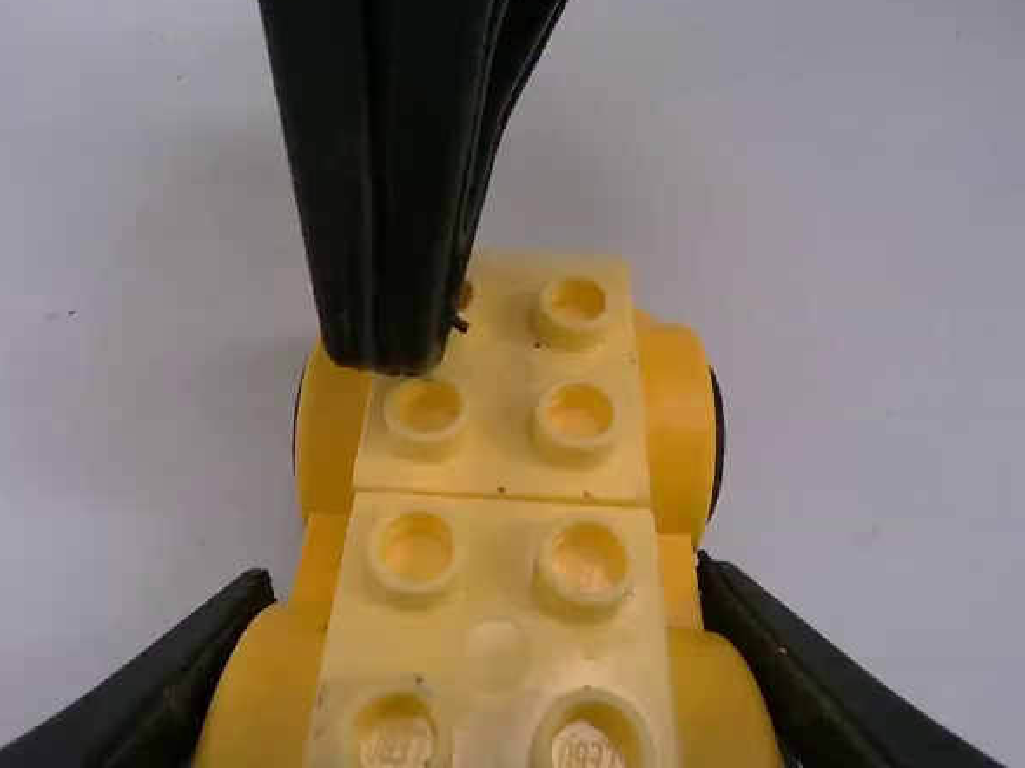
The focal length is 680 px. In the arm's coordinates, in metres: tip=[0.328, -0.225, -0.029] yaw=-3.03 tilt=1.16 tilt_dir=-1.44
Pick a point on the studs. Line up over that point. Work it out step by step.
Studs: pixel (574, 419)
Spot straight below the gripper: (487, 603)
Error right in the image ≈ 0.011 m
Error up in the image ≈ 0.009 m
Image right, in the arm's axes = (cos(yaw), sin(yaw)) = (cos(-3.03), sin(-3.03)) = (-0.994, -0.111)
Image up, in the arm's axes = (-sin(yaw), cos(yaw)) = (0.111, -0.994)
Move = error right × image right + error up × image up = 0.011 × (-0.994, -0.111) + 0.009 × (0.111, -0.994) = (-0.010, -0.010) m
Goal = tip + move = (0.328, -0.225) + (-0.010, -0.010) = (0.318, -0.235) m
Length of the move = √((-0.010)² + (-0.010)²) = 0.014 m
Lined up before the move (within 0.02 m)? 0.014 < 0.02, so yes
